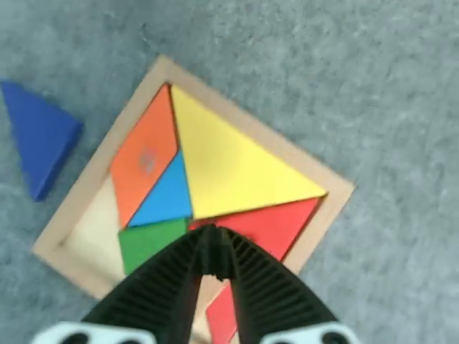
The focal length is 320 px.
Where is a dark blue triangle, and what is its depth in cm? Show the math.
Location: (39, 137)
Endpoints: (16, 142), (82, 124)
Size in pixels = √((82 − 16)² + (142 − 124)²) = 68 px
Physical size ≈ 3.5 cm
Depth = focal length × physical size / size in pixels = 320 × 3.5 / 68 = 16.5 cm
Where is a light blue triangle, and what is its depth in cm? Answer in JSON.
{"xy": [164, 203], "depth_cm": 16.6}
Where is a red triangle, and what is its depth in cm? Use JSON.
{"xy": [272, 222], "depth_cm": 16.5}
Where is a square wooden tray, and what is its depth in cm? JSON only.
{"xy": [334, 188], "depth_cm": 16.6}
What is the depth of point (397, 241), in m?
0.173
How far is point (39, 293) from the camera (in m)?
0.177
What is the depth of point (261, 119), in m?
0.176
